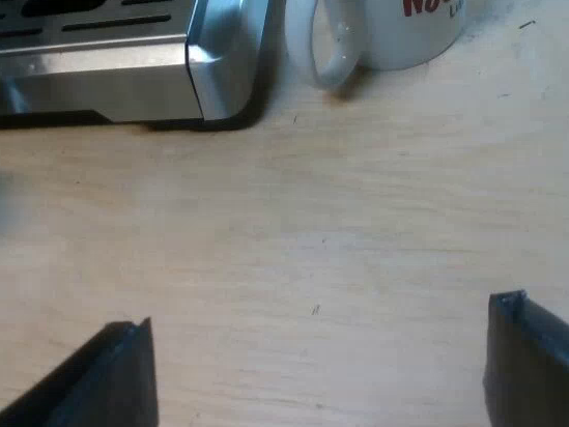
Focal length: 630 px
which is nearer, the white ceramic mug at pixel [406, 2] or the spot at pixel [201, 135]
The white ceramic mug at pixel [406, 2].
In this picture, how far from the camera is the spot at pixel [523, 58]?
13.8 in.
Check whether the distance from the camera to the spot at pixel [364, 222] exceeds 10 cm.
Yes.
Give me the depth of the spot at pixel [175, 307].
12.9 in.
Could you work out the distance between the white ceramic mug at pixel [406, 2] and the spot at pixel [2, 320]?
10.7 in.
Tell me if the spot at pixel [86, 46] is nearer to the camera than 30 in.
Yes.
